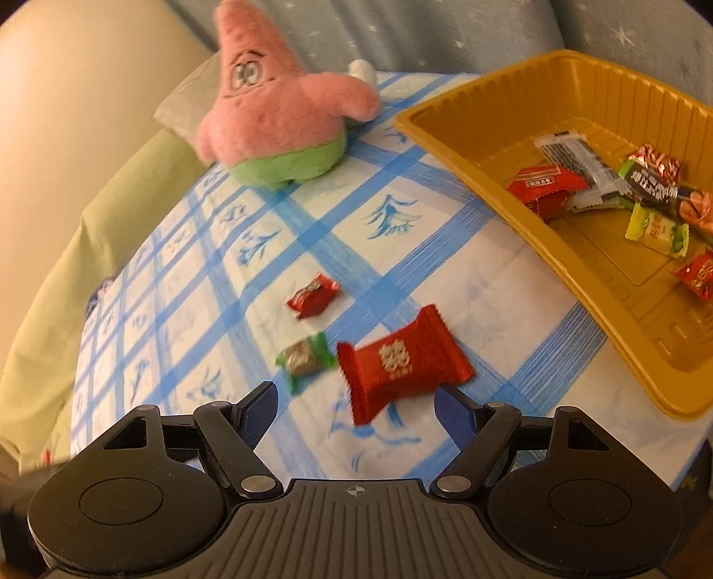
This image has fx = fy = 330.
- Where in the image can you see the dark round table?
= dark round table not visible
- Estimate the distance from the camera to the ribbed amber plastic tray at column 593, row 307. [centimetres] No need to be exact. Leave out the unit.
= 10
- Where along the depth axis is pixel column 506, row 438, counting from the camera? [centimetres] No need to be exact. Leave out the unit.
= 7
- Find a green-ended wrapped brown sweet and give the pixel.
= column 305, row 359
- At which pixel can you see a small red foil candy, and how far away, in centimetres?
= column 314, row 296, 24cm
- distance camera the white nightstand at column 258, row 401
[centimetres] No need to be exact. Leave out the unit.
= no white nightstand in this image
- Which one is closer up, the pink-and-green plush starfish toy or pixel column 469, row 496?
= pixel column 469, row 496
